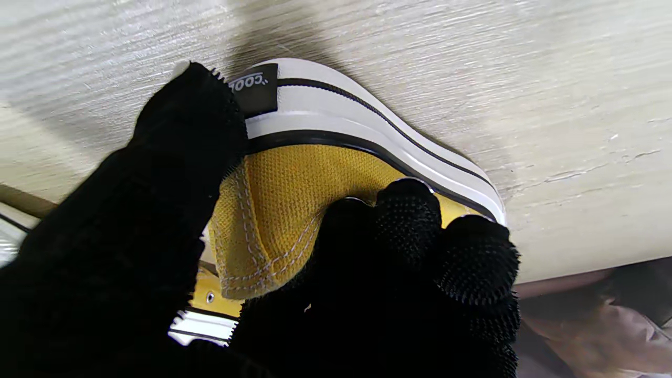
How much distance separates the camera from point (535, 190)? Give it in centimetres. 21.8
How much distance separates the camera from point (457, 77)? Give it in centimetres. 12.2
How much distance separates the camera from point (563, 277)? Give it in centimetres. 50.1
